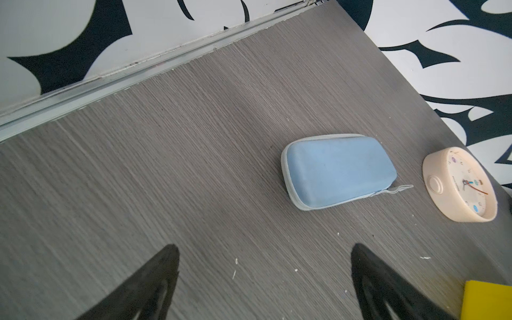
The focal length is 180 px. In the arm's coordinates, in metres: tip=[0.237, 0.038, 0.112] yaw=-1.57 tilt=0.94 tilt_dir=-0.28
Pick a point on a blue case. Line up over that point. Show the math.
Blue case: pixel (338, 169)
Where the gripper would land: (222, 251)
Gap right in the image ~ 0.123 m
Gap up in the image ~ 0.080 m
Image right, in the arm's axes = (cos(yaw), sin(yaw)) = (cos(-1.57), sin(-1.57)) = (0.001, -1.000)
Image up, in the arm's axes = (-sin(yaw), cos(yaw)) = (1.000, 0.001)
Move = gap right * image right + gap up * image up = 0.123 * (0.001, -1.000) + 0.080 * (1.000, 0.001) = (0.080, -0.123) m
Goal = tip + move = (0.237, 0.038) + (0.080, -0.123) = (0.317, -0.085) m
Distance to move = sqrt(0.080**2 + (-0.123)**2) = 0.147 m
Lined up already (within 0.02 m)? 0.147 >= 0.02, so no
